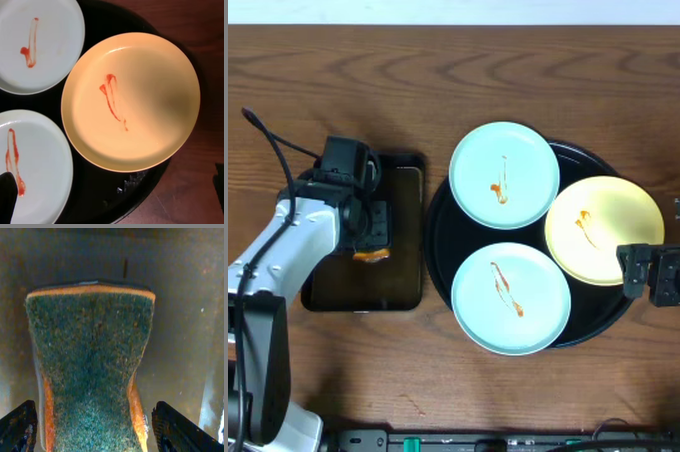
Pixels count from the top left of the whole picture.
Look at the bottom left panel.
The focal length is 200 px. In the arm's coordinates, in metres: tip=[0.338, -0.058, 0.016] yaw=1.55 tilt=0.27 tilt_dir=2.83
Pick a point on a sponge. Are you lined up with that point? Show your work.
Sponge: pixel (90, 352)
Where the gripper would land: (93, 411)
Offset right in the picture ≈ -0.003 m
Offset up in the picture ≈ 0.031 m
Picture right, in the arm's axes = (cos(yaw), sin(yaw)) = (cos(1.55), sin(1.55)) = (0.021, 1.000)
Picture up, in the arm's axes = (-sin(yaw), cos(yaw)) = (-1.000, 0.021)
Move = offset right · picture right + offset up · picture up = -0.003 · (0.021, 1.000) + 0.031 · (-1.000, 0.021) = (-0.031, -0.002) m
Target = tip + move = (0.338, -0.058) + (-0.031, -0.002) = (0.307, -0.060) m
Distance to move = √((-0.031)² + (-0.002)²) = 0.031 m
Lined up (within 0.02 m)? 0.031 ≥ 0.02, so no
